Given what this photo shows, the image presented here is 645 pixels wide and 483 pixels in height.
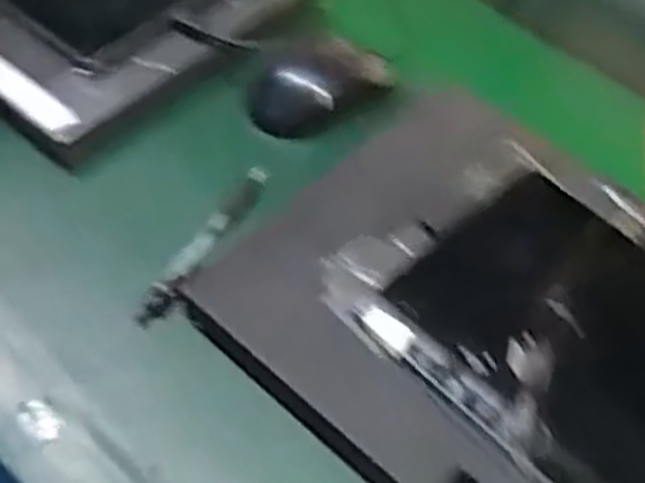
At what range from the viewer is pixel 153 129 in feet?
1.95

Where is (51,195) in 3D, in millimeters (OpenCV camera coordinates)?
(-174, -29, 560)

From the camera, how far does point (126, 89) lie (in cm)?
60.7

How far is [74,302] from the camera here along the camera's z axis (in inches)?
20.50

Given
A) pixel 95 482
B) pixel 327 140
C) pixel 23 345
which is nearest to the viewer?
pixel 95 482

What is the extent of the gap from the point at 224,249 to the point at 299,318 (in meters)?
0.07

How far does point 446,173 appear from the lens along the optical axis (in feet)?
1.83

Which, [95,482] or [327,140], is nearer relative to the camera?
[95,482]

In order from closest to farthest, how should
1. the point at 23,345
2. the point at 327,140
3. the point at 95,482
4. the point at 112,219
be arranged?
the point at 95,482, the point at 23,345, the point at 112,219, the point at 327,140

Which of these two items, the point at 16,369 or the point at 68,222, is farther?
the point at 68,222

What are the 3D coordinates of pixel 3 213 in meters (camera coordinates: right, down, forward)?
(-0.201, -0.017, 0.548)

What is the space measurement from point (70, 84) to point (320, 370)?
26.7 cm

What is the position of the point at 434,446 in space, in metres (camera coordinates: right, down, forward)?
(0.059, 0.108, 0.466)

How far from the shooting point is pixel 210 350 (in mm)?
507

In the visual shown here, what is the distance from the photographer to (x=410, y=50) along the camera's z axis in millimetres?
712

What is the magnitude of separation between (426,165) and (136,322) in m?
0.21

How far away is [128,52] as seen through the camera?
2.016 feet

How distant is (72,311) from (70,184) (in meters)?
0.09

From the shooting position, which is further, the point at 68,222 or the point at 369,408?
the point at 68,222

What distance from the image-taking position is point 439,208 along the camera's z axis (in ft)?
1.79

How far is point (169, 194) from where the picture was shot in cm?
56.6

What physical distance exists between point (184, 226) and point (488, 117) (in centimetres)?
21.6

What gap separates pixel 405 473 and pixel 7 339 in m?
0.24
